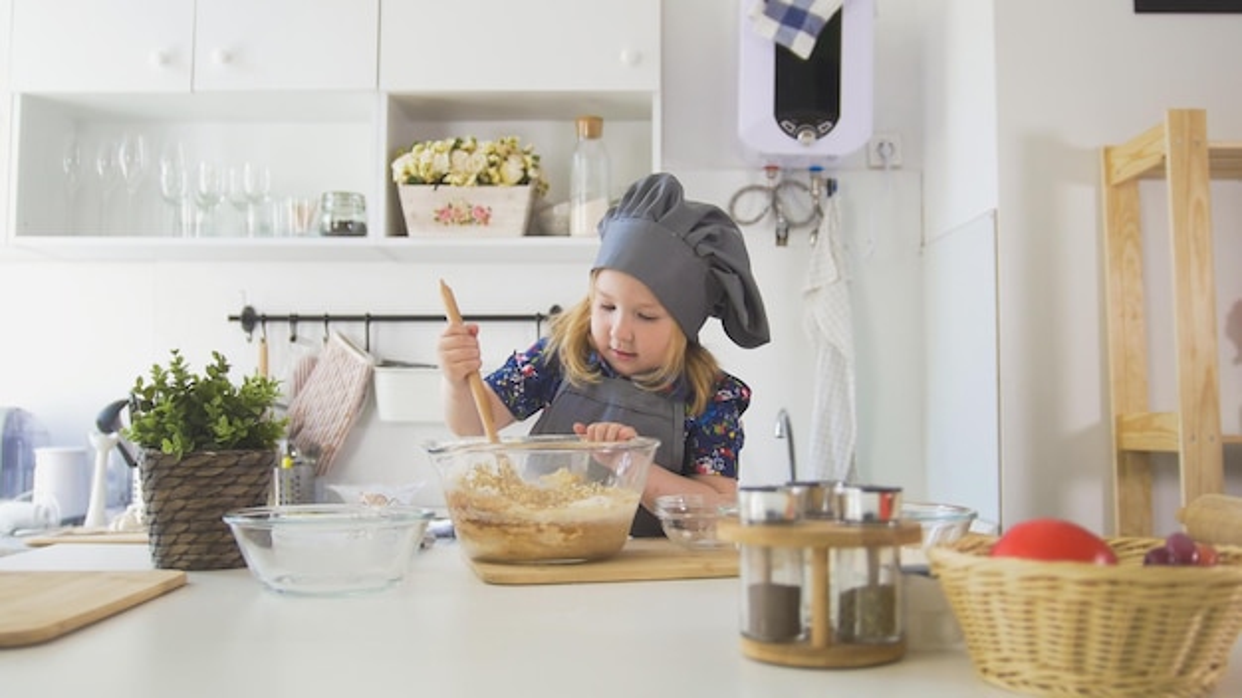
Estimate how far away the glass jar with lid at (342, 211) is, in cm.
236.1
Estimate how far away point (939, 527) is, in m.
0.936
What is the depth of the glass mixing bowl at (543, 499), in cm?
103.0
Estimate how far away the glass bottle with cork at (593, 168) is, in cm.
234.0
